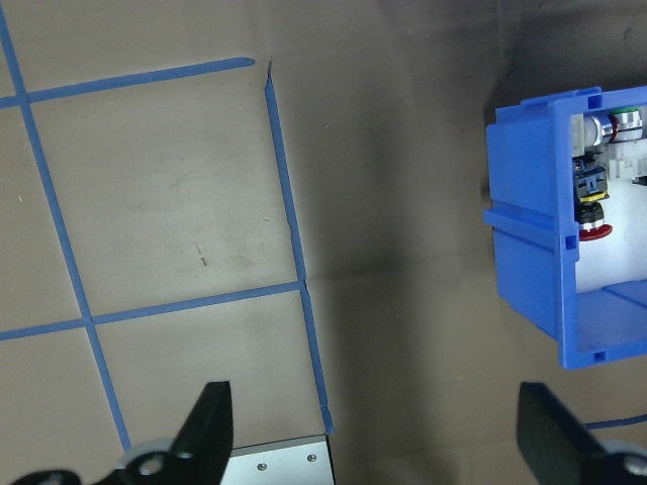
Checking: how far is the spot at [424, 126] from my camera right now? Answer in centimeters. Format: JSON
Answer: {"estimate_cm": 49}
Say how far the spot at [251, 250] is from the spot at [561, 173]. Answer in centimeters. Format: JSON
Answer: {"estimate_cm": 31}
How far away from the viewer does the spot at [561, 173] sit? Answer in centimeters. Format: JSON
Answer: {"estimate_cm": 35}
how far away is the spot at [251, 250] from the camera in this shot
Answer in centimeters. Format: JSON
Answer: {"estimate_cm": 51}
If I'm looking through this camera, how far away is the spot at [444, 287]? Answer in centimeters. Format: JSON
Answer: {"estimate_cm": 53}
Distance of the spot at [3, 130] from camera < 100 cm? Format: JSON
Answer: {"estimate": true}
